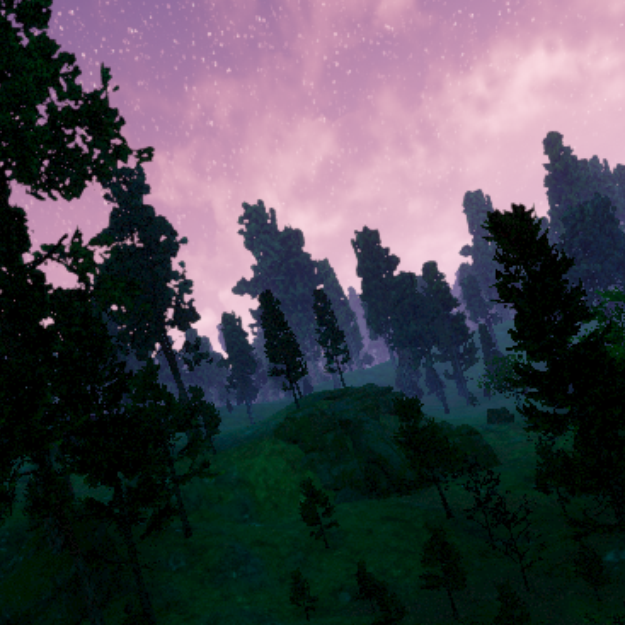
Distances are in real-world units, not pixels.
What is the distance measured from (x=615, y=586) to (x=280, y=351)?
4417cm

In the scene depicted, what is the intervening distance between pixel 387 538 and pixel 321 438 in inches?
652

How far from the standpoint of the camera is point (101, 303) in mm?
47123

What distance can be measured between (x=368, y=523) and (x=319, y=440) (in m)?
13.4

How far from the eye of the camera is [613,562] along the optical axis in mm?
36756

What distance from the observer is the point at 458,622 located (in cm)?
3363

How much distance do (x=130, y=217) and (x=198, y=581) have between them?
5393cm

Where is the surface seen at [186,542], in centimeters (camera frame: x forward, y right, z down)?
(4650, -1150, 2092)

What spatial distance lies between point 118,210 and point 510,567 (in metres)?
66.5

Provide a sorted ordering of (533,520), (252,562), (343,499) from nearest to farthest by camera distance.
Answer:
(252,562)
(533,520)
(343,499)

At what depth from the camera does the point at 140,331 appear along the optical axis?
7510 cm

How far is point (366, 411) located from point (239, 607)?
39418mm

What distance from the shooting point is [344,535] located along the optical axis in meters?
47.1

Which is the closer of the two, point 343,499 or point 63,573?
point 63,573

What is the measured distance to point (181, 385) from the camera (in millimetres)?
74917

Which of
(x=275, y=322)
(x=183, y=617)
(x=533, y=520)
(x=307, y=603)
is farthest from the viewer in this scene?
(x=275, y=322)

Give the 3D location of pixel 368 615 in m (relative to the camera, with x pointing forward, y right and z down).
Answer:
(36.04, 3.79, 21.08)

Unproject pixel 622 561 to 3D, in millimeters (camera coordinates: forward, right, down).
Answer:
(36628, 20541, 16823)

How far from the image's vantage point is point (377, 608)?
122ft

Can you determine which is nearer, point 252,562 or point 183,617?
point 183,617

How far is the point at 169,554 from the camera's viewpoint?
146ft

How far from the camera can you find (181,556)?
144ft

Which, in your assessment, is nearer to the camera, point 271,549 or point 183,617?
point 183,617
